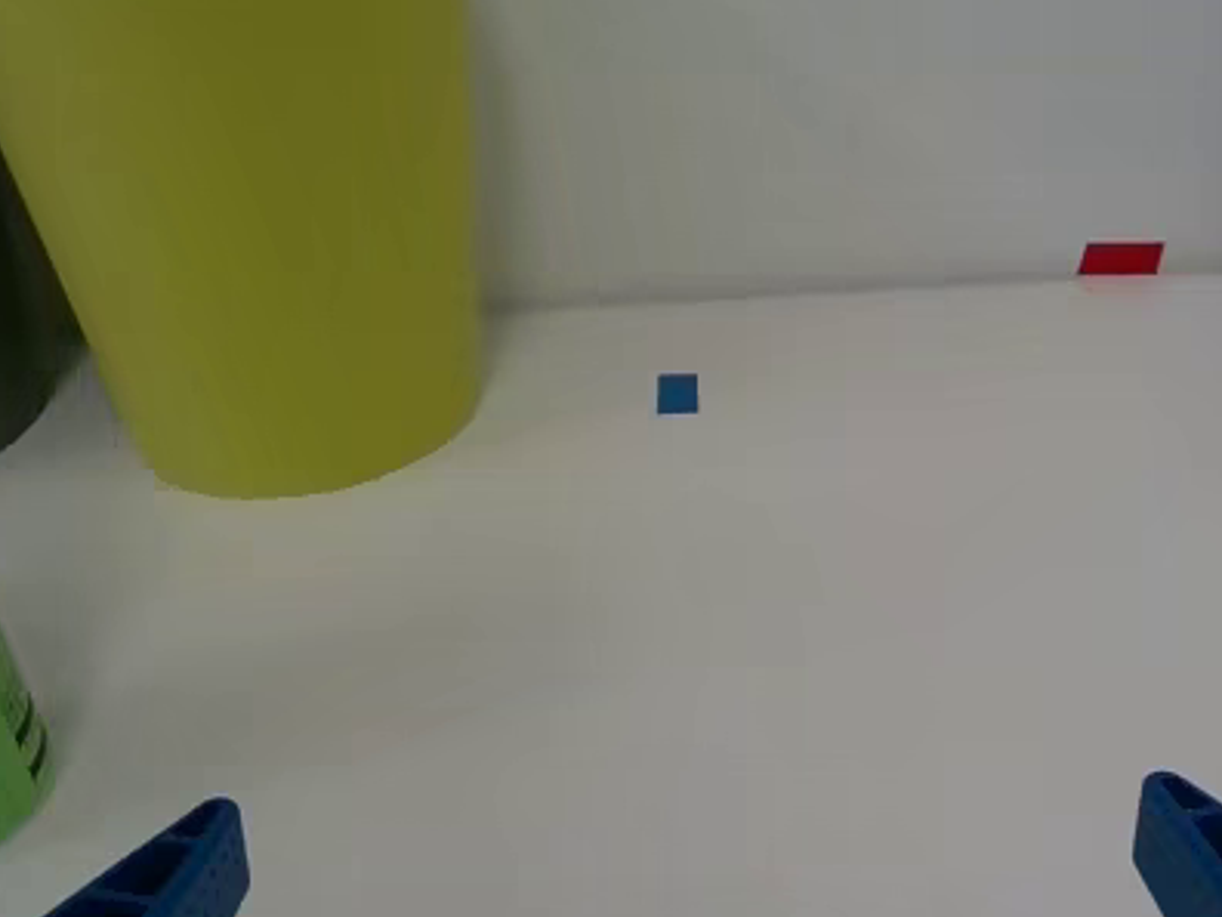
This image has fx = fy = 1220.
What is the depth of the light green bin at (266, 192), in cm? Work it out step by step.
Physical size ≈ 17.2 cm
Opposite edges: (15, 181), (475, 163)
Size in the image = √((475 - 15)² + (181 - 163)²) = 460 px
Depth = focal length × physical size / size in the image = 1220 × 17.2 / 460 = 45.6 cm
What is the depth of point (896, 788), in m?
0.356
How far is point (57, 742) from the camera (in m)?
0.385
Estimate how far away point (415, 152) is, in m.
0.458
